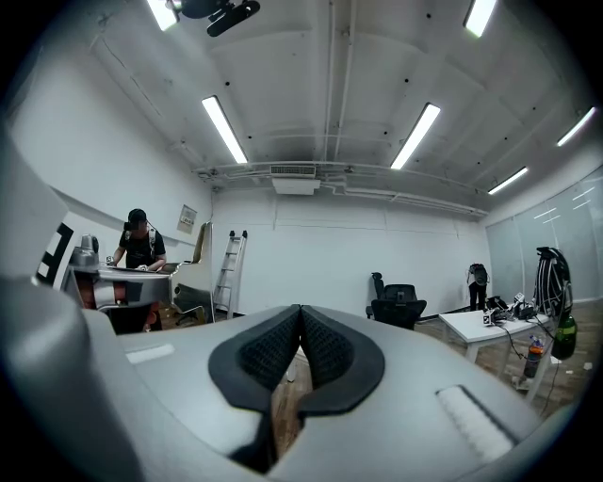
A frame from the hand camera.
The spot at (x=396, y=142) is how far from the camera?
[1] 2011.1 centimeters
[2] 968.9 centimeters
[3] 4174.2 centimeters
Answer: 2
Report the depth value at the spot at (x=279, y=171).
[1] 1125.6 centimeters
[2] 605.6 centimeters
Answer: 1
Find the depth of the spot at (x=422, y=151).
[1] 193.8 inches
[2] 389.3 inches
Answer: 2
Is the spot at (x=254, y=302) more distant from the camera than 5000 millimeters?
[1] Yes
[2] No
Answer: 1
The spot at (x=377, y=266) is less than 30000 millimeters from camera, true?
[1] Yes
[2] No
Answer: 1
